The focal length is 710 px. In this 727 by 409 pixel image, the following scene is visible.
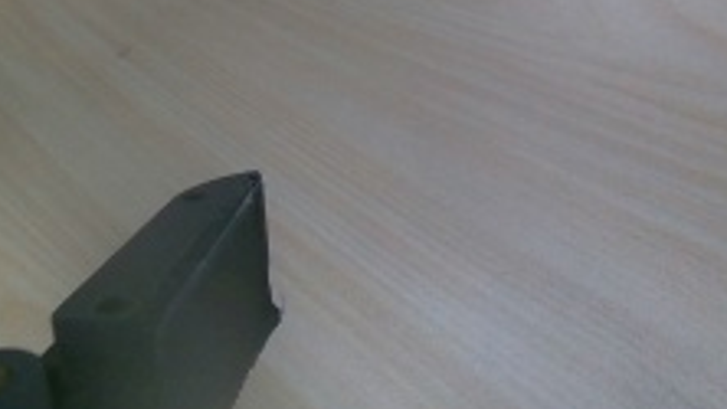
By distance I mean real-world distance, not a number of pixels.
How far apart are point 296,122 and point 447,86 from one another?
0.155 feet

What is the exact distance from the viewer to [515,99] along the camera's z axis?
0.643ft

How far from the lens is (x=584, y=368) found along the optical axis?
14.9cm

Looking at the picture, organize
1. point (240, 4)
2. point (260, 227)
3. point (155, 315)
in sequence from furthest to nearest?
1. point (240, 4)
2. point (260, 227)
3. point (155, 315)

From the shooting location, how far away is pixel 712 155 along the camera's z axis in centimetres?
16.5

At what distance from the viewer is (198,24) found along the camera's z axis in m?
0.265

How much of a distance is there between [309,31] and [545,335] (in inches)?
5.36

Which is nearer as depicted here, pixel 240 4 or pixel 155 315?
pixel 155 315

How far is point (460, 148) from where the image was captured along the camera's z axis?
0.193 metres

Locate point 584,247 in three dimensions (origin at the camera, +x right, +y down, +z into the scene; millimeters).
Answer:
(53, 10, 164)

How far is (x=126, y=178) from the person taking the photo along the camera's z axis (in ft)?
0.759

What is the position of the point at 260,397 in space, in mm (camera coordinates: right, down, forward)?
(-23, 45, 173)

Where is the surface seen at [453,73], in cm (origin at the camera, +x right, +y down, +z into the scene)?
(2.7, -3.9, 21.0)

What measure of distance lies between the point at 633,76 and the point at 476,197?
0.056m

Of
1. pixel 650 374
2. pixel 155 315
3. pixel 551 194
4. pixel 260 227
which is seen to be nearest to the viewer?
pixel 155 315

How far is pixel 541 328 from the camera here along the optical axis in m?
0.157

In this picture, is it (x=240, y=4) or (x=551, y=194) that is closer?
(x=551, y=194)

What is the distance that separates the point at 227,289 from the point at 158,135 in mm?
161

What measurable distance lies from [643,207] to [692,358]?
0.126 ft

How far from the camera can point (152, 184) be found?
0.225 m

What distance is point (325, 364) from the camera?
0.172 m

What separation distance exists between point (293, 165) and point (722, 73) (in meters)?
0.122

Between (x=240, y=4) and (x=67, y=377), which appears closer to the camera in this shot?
(x=67, y=377)
